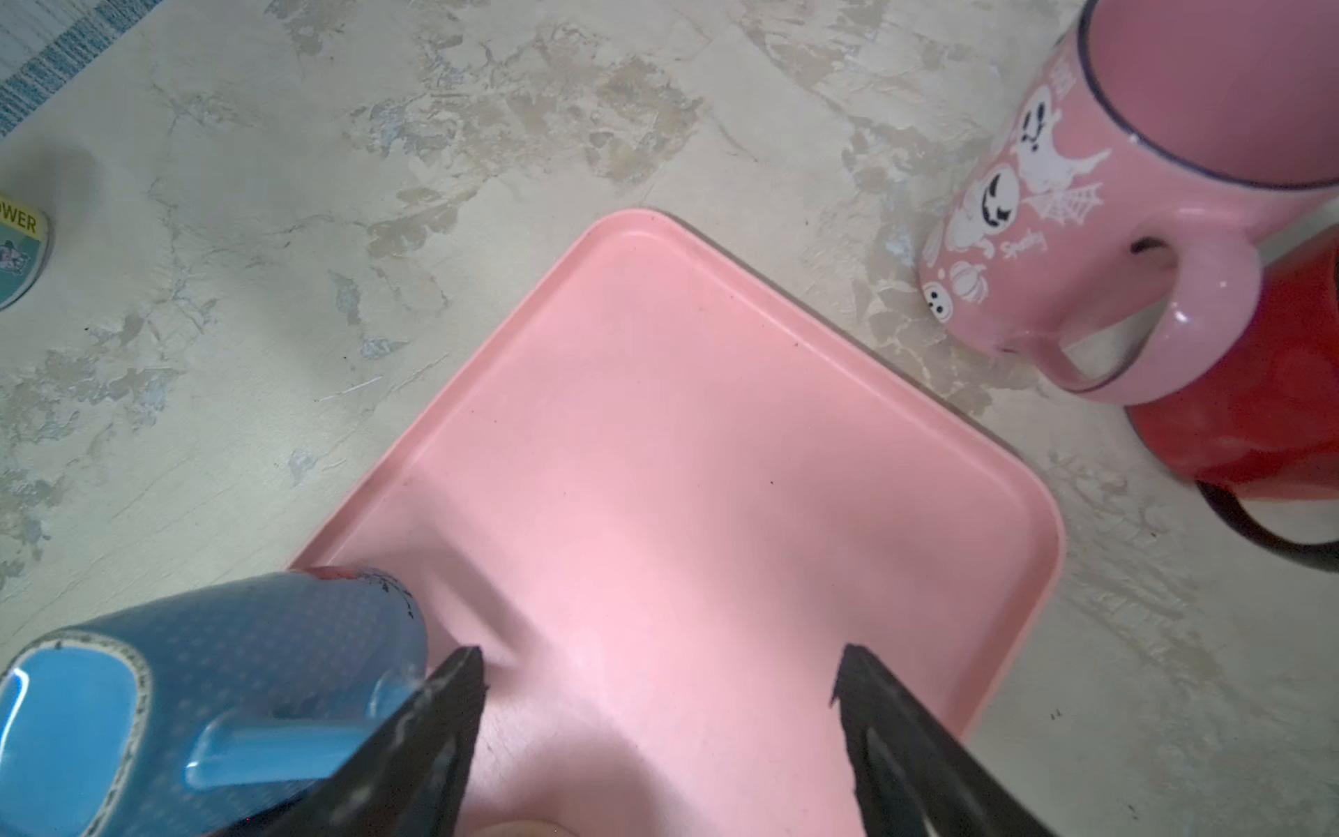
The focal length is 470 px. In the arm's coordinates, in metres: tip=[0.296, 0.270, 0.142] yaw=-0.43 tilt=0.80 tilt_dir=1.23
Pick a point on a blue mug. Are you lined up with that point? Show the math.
Blue mug: at (188, 707)
Where the gripper would land if lowered vertically: (683, 627)
Offset right in the picture ≈ -0.132 m
Offset up in the picture ≈ -0.012 m
Picture right, in the arm's axes = (cos(yaw), sin(yaw)) = (cos(-0.43), sin(-0.43)) = (0.909, -0.417)
Picture up, in the arm's axes = (-sin(yaw), cos(yaw)) = (0.417, 0.909)
Move = offset right × picture right + offset up × picture up = -0.132 × (0.909, -0.417) + (-0.012) × (0.417, 0.909) = (-0.125, 0.044) m
New position = tip + move = (0.296, 0.270) + (-0.125, 0.044) = (0.171, 0.314) m
Distance to move = √((-0.125)² + 0.044²) = 0.133 m
Lined up (within 0.02 m)? 0.133 ≥ 0.02, so no
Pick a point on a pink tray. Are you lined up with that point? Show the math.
Pink tray: at (671, 501)
Where the gripper would land if lowered vertically: (683, 627)
Offset right in the picture ≈ -0.004 m
Offset up in the picture ≈ 0.053 m
Picture right, in the arm's axes = (cos(yaw), sin(yaw)) = (cos(-0.43), sin(-0.43)) = (0.909, -0.417)
Picture up, in the arm's axes = (-sin(yaw), cos(yaw)) = (0.417, 0.909)
Move = offset right × picture right + offset up × picture up = -0.004 × (0.909, -0.417) + 0.053 × (0.417, 0.909) = (0.018, 0.050) m
New position = tip + move = (0.296, 0.270) + (0.018, 0.050) = (0.314, 0.320) m
Distance to move = √(0.018² + 0.050²) = 0.053 m
Lined up (within 0.02 m)? 0.053 ≥ 0.02, so no
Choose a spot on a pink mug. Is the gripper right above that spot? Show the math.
Pink mug: at (1118, 181)
Where the gripper would land if lowered vertically: (683, 627)
Offset right in the picture ≈ 0.134 m
Offset up in the picture ≈ 0.120 m
Picture right, in the arm's axes = (cos(yaw), sin(yaw)) = (cos(-0.43), sin(-0.43)) = (0.909, -0.417)
Picture up, in the arm's axes = (-sin(yaw), cos(yaw)) = (0.417, 0.909)
Move = offset right × picture right + offset up × picture up = 0.134 × (0.909, -0.417) + 0.120 × (0.417, 0.909) = (0.172, 0.053) m
New position = tip + move = (0.296, 0.270) + (0.172, 0.053) = (0.468, 0.323) m
Distance to move = √(0.172² + 0.053²) = 0.180 m
Lined up (within 0.02 m)? 0.180 ≥ 0.02, so no
